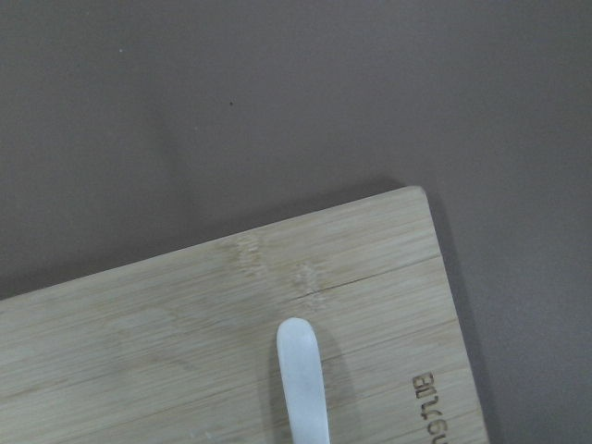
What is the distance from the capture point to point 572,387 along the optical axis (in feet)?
0.74

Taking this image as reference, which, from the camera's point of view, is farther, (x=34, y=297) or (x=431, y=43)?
(x=431, y=43)

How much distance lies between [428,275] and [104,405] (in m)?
0.15

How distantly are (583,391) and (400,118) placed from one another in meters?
0.17

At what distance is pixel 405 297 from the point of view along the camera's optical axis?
198 millimetres

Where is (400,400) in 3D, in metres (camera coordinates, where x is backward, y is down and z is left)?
(-0.199, 0.081, -0.048)

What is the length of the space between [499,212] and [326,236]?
9.4 centimetres

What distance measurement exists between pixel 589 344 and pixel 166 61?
10.10 inches

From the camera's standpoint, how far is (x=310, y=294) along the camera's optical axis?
0.19 metres

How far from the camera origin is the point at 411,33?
0.689 ft

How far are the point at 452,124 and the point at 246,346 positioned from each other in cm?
14.6

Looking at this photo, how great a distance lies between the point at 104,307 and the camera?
0.599 feet

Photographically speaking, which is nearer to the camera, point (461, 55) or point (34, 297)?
point (34, 297)

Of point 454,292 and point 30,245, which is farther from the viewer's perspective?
point 454,292

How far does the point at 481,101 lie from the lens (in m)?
0.21

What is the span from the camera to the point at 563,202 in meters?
0.22

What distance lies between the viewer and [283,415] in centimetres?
19.3

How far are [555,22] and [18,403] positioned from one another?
308 millimetres

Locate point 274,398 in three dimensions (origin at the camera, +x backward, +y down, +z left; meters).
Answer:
(-0.192, 0.078, 0.010)

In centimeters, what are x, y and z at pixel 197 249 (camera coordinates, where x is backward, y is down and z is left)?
(-18.7, 1.1, 4.3)

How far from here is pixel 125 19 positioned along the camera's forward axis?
0.20 metres
